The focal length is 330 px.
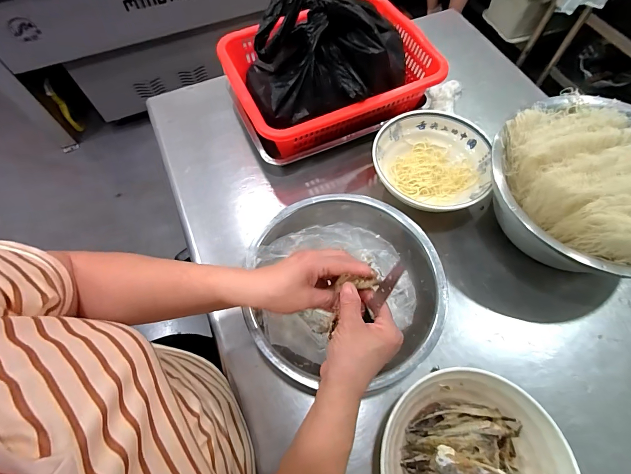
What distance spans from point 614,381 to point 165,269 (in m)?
0.65

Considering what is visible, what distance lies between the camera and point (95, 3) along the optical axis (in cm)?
121.4

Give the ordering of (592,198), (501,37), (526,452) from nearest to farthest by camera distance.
1. (526,452)
2. (592,198)
3. (501,37)

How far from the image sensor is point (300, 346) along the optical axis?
0.48 m

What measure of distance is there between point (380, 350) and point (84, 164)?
1.85 metres

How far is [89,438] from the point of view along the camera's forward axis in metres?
0.20

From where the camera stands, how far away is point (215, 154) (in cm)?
69.6

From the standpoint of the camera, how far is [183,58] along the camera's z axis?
1544mm

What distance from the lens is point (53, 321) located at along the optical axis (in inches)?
9.76

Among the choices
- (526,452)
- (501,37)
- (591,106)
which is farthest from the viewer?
(501,37)

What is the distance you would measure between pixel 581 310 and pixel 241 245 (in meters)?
0.59

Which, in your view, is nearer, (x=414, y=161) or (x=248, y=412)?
(x=248, y=412)

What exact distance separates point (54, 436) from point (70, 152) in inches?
74.53

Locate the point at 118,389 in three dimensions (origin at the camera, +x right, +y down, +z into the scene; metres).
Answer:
(-0.145, 0.112, 0.242)

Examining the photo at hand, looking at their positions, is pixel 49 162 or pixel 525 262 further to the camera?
pixel 49 162

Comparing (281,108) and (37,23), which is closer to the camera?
(281,108)

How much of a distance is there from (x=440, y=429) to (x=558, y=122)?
515mm

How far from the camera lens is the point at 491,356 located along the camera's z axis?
1.677 feet

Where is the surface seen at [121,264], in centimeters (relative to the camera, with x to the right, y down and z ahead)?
(-21.1, 3.0, 35.7)

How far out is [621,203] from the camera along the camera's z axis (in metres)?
0.45

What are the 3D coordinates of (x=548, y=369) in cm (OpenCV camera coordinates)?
(35.7, 20.2, 50.3)

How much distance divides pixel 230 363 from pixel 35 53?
1.49 meters

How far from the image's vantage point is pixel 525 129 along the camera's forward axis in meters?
0.54
